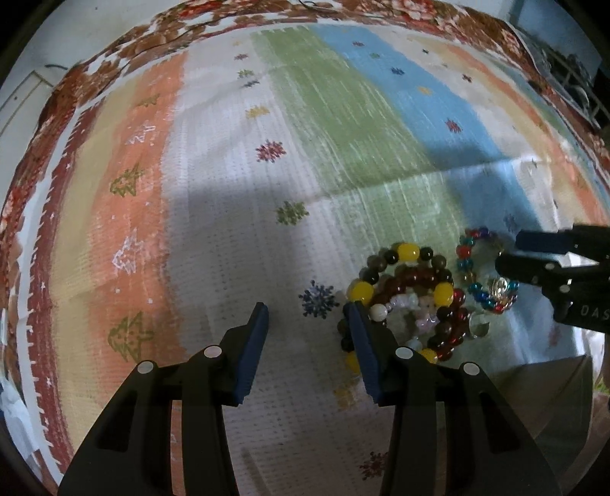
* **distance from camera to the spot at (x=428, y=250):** 13.6 centimetres
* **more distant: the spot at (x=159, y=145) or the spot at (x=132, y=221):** the spot at (x=159, y=145)
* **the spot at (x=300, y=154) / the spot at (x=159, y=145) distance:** 14.0 centimetres
